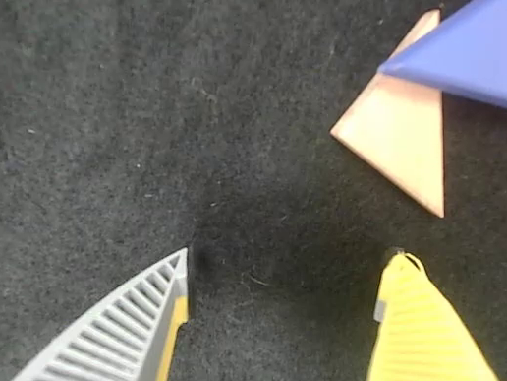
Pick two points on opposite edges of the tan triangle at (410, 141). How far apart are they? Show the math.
Actual size ≈ 2.2 cm
Endpoints: (385, 175), (440, 103)
Size in pixels = √((440 - 385)² + (175 - 103)²) = 91 px
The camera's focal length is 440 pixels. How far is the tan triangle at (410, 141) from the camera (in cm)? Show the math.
Distance from the camera = focal length × actual size / size in pixels = 440 × 2.2 / 91 = 10.6 cm
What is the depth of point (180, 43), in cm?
11.2
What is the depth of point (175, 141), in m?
0.120
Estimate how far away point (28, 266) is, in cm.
13.2
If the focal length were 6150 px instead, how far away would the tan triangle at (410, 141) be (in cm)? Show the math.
Distance from the camera = focal length × actual size / size in pixels = 6150 × 2.2 / 91 = 148.7 cm
